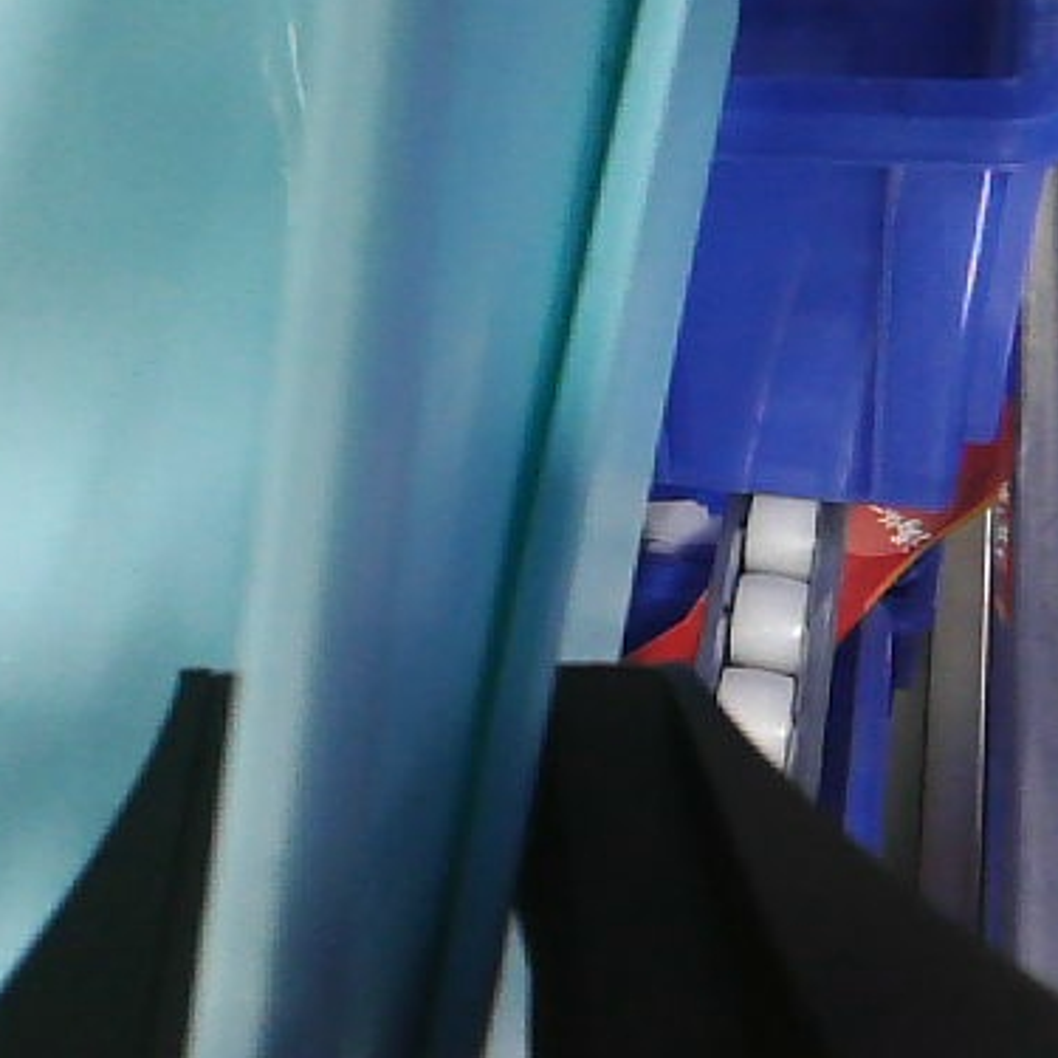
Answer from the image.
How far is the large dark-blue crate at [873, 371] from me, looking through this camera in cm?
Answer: 40.5
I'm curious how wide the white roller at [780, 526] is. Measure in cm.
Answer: 2.4
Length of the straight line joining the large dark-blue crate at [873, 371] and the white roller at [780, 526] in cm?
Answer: 11.0
